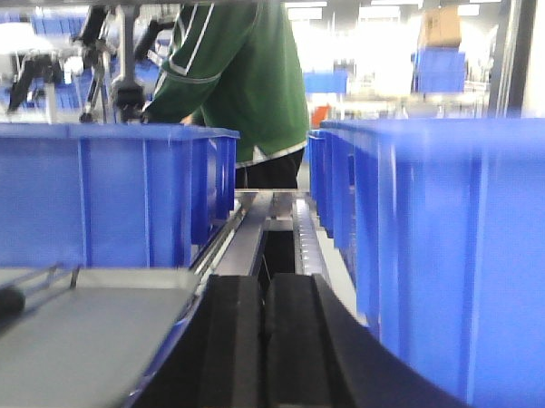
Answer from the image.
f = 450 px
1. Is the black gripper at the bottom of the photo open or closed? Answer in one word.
Closed
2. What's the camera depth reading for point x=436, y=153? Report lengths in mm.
211
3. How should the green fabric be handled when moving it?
Grip it firmly by a fold and lift it clear so that it doesn't snag on nearby edges.
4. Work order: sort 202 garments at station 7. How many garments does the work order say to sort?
202 garments
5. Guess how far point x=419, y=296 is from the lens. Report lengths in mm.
235
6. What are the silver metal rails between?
The silver rails run between the blue bins on the left and right.
